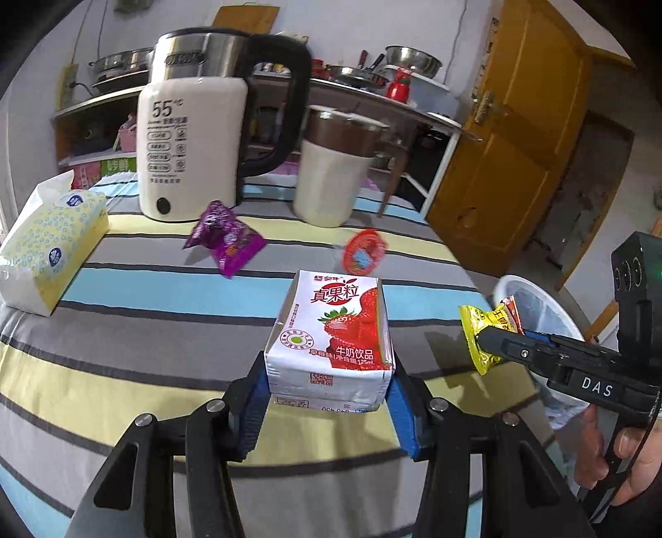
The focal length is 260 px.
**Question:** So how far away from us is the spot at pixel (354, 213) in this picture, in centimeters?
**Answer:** 34.9

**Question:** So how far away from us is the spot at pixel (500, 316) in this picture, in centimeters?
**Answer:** 15.5

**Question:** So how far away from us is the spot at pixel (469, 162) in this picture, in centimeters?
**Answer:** 96.1

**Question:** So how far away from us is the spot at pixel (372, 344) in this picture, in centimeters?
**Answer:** 10.5

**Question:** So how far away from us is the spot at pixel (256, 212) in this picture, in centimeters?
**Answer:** 29.3

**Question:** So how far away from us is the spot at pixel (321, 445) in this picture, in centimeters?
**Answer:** 12.3

